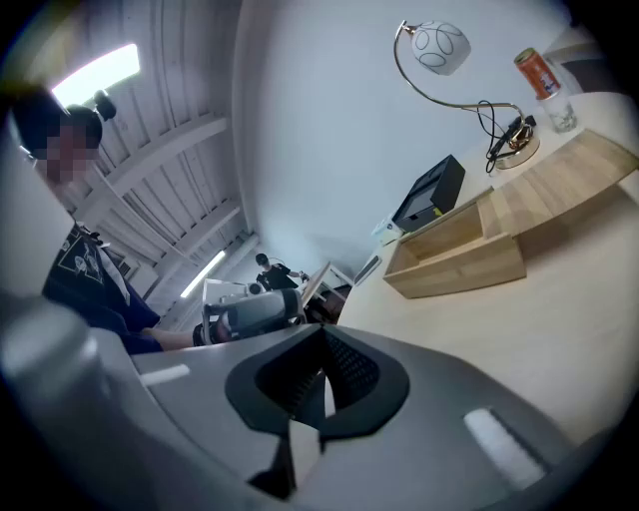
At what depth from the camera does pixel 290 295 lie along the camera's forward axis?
139mm

